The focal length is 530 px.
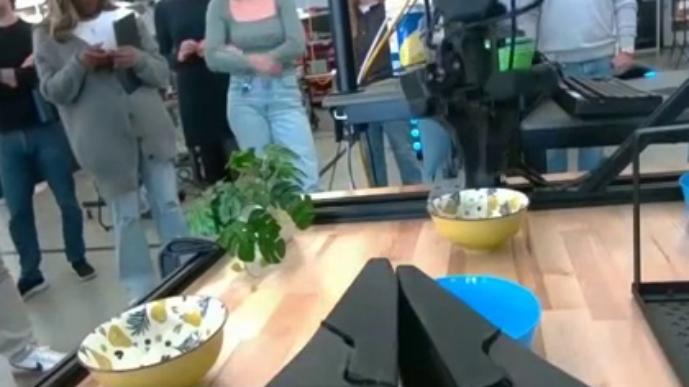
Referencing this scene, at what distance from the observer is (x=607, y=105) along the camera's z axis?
35.22 inches

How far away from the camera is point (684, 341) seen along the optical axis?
1.505 ft

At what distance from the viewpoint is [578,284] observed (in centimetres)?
57.4

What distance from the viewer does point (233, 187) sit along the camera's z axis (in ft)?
2.227

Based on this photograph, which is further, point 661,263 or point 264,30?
point 264,30

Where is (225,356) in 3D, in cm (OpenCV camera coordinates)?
(-11.9, 16.3, 53.3)

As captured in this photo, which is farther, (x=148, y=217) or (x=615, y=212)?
(x=148, y=217)

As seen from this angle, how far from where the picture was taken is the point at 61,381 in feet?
1.557

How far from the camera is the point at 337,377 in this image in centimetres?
6.2

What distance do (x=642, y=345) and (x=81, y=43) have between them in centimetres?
227.7

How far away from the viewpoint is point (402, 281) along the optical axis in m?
0.096

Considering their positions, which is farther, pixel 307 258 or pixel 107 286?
pixel 107 286

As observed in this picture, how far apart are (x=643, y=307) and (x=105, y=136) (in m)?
2.241

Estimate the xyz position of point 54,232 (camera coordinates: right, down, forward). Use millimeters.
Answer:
(-1851, 247, 3412)

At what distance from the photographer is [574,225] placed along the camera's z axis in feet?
2.363

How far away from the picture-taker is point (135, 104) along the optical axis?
2341mm

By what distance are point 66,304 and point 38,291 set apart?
34.4 centimetres

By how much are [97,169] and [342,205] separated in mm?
1796

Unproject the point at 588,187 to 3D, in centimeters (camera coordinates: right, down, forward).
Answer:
(36.4, -0.9, 78.4)

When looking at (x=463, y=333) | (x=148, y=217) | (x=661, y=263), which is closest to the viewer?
(x=463, y=333)

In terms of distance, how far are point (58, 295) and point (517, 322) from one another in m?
2.809

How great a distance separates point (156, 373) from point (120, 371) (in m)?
0.027

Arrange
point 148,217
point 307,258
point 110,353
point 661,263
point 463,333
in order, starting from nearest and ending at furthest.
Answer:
point 463,333 → point 110,353 → point 661,263 → point 307,258 → point 148,217
